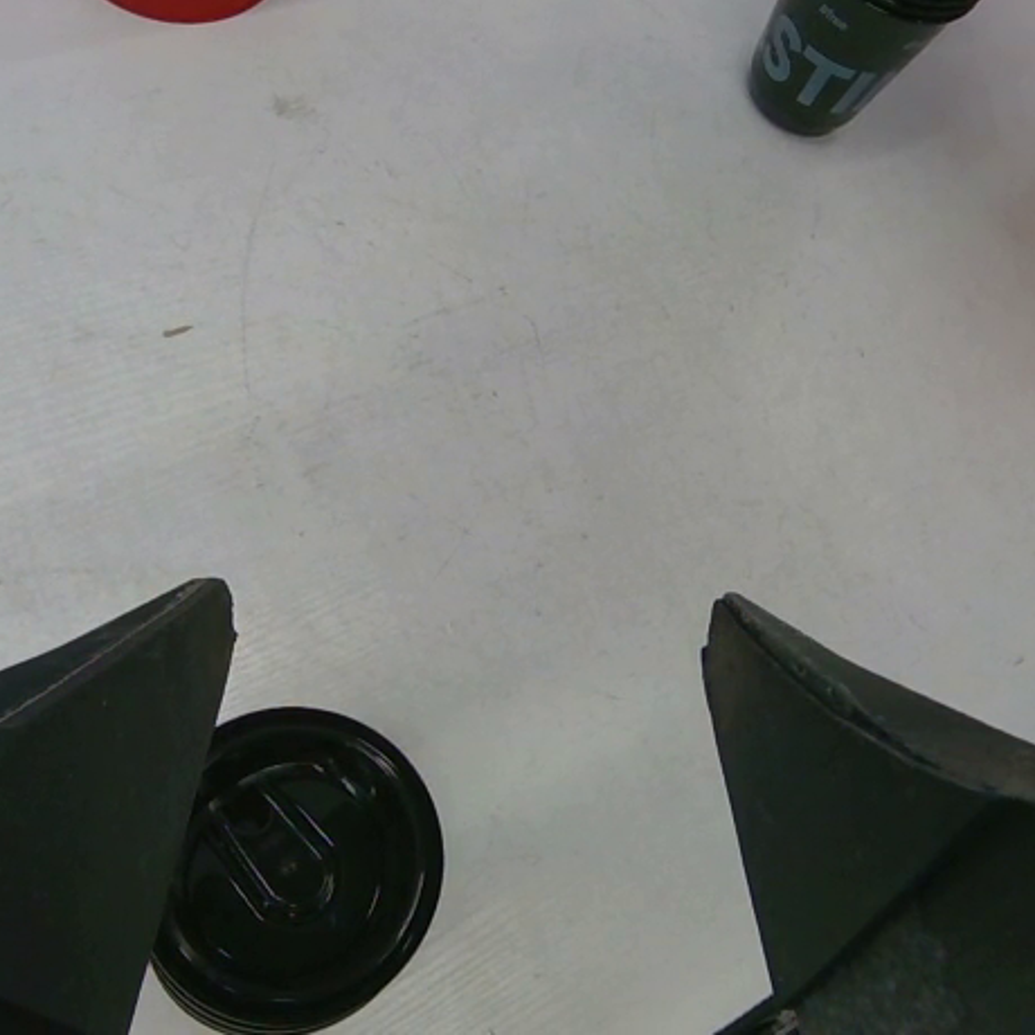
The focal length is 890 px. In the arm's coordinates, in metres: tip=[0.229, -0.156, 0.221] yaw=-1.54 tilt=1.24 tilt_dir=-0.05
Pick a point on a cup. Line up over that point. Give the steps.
Cup: at (851, 21)
Going straight down, the gripper lands at: (367, 729)
Offset right in the image: about 0.194 m
Offset up in the image: about 0.310 m
Image right, in the arm's axes = (cos(yaw), sin(yaw)) = (cos(-1.54), sin(-1.54)) = (0.031, -1.000)
Image up, in the arm's axes = (-sin(yaw), cos(yaw)) = (1.000, 0.031)
Move = offset right * image right + offset up * image up = 0.194 * (0.031, -1.000) + 0.310 * (1.000, 0.031) = (0.316, -0.184) m
Target = tip + move = (0.229, -0.156) + (0.316, -0.184) = (0.545, -0.340) m
Length of the move = sqrt(0.316^2 + (-0.184)^2) = 0.366 m
Lined up before the move (within 0.02 m)? 0.366 >= 0.02, so no
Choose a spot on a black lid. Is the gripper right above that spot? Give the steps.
Black lid: at (311, 865)
Going straight down, the gripper lands at: (367, 729)
Offset right in the image: about -0.018 m
Offset up in the image: about -0.047 m
Image right, in the arm's axes = (cos(yaw), sin(yaw)) = (cos(-1.54), sin(-1.54)) = (0.031, -1.000)
Image up, in the arm's axes = (-sin(yaw), cos(yaw)) = (1.000, 0.031)
Move = offset right * image right + offset up * image up = -0.018 * (0.031, -1.000) + (-0.047) * (1.000, 0.031) = (-0.048, 0.017) m
Target = tip + move = (0.229, -0.156) + (-0.048, 0.017) = (0.181, -0.139) m
Length of the move = sqrt((-0.048)^2 + 0.017^2) = 0.051 m
Lined up (within 0.02 m)? 0.051 >= 0.02, so no
